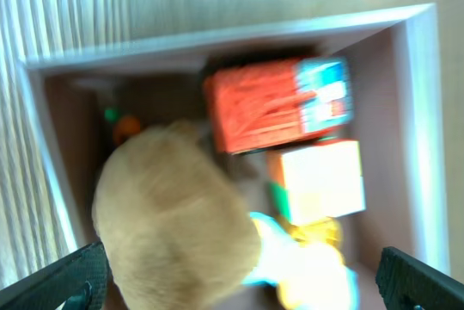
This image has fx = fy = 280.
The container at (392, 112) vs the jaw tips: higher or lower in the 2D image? higher
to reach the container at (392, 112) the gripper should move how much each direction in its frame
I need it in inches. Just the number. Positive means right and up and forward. (3.6, 0.9, 3.9)
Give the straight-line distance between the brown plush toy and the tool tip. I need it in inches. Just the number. 1.8
